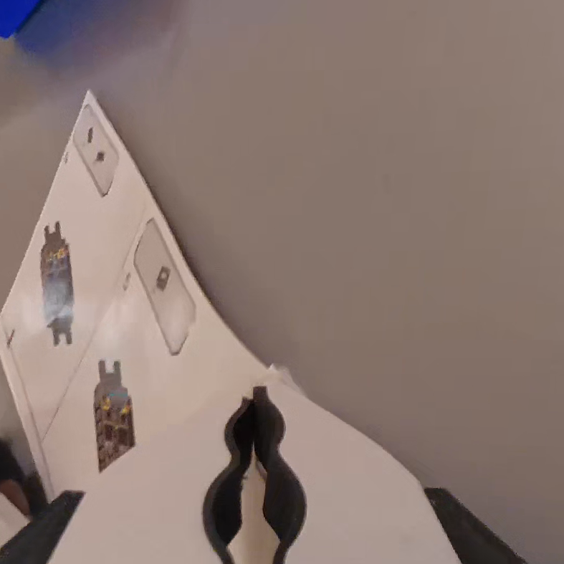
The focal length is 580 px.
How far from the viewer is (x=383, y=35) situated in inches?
6.20

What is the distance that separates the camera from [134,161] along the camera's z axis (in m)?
0.233

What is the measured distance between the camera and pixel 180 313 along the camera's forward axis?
0.613 feet

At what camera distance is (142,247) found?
0.214 m

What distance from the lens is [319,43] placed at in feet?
0.567

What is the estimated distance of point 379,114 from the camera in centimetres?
15.1

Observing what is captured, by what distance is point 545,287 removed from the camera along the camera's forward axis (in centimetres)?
10.9

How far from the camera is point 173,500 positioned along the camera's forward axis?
86 mm

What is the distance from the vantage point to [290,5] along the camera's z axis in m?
0.187
